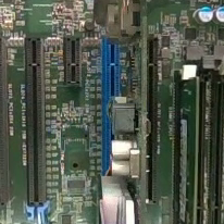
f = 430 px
The surface at x=202, y=100 is how far from the camera? Reply in plain English.
Answer: Estimated at 236 mm.
Looking at this photo, what's the depth of the surface at x=220, y=75? Reply in plain English.
Answer: The surface at x=220, y=75 sits about 228 mm away.
Say the depth of the surface at x=162, y=54. Reply in plain English.
Answer: It's roughly 236 mm from the lens.
how far between the surface at x=202, y=100 and the surface at x=215, y=78
Reply in plain English.
Answer: I'd say 14 mm.
